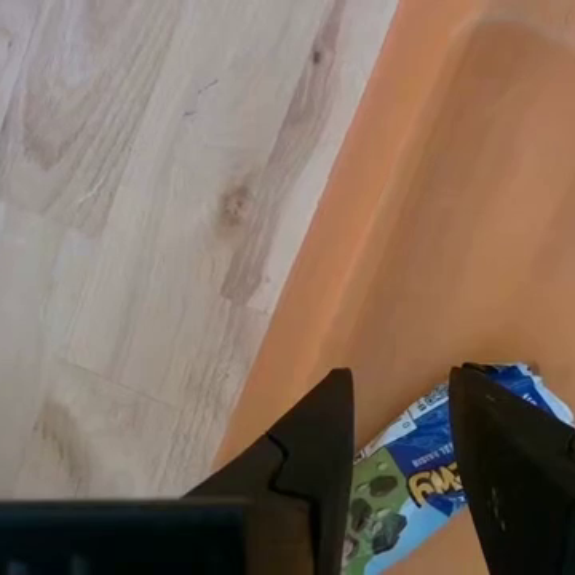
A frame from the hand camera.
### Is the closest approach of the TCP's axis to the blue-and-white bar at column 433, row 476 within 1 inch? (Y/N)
N.

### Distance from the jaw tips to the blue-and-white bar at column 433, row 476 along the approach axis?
The gripper's remaining advance to be level with the blue-and-white bar at column 433, row 476 is 3.1 centimetres.

